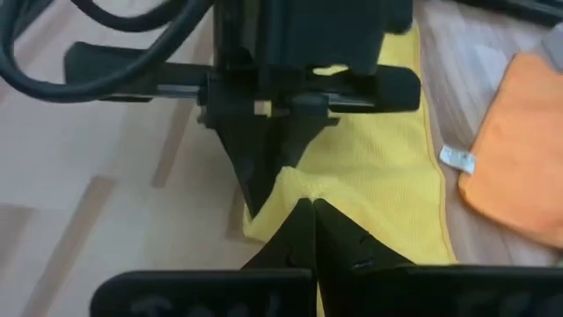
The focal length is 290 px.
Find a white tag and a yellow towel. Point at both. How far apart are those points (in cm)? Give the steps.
White tag: pixel (458, 158), depth ≈ 25.1 cm
Yellow towel: pixel (368, 168), depth ≈ 22.4 cm
Offset in the image plane ≈ 8.9 cm
Depth offset = 25.1 - 22.4 = 2.7 cm
Straight-line distance = sqrt(offset in the image plane^2 + depth offset^2) = sqrt(8.9^2 + 2.7^2) = 9.3 cm
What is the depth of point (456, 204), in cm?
22.8
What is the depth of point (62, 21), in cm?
23.8
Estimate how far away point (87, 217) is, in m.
0.164
